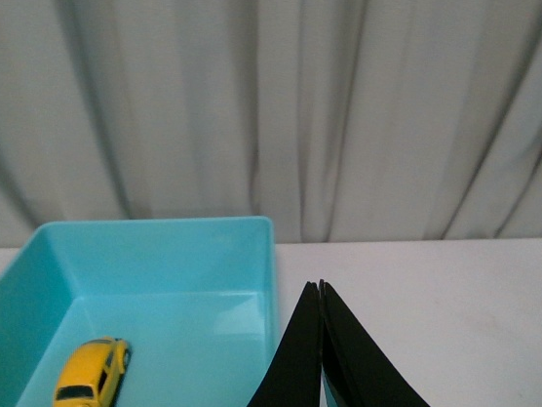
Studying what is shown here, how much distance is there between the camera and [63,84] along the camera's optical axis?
14.63 inches

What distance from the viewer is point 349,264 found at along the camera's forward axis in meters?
0.499

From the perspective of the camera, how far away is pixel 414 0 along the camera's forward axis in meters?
0.348

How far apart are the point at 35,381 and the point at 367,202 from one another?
1.312 feet

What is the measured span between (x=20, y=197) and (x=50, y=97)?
17.3 centimetres

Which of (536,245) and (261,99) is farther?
(536,245)

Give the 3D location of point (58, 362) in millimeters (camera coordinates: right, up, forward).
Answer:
(-205, -153, 374)

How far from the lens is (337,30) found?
38.3 centimetres

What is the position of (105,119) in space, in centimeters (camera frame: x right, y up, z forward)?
(-17.7, 9.0, 41.8)

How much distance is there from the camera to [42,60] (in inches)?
14.09

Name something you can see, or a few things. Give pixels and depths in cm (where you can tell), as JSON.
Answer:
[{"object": "turquoise bin", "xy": [159, 231]}, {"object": "yellow beetle toy", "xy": [85, 386], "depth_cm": 31.0}]

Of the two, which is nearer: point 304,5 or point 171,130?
point 304,5

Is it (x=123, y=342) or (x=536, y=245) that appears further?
(x=536, y=245)

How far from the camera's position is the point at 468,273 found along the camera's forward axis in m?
0.485

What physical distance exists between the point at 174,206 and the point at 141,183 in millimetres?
48

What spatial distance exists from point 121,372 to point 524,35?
512 mm

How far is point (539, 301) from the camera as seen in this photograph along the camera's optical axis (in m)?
0.446

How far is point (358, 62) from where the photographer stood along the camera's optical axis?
38.7 cm
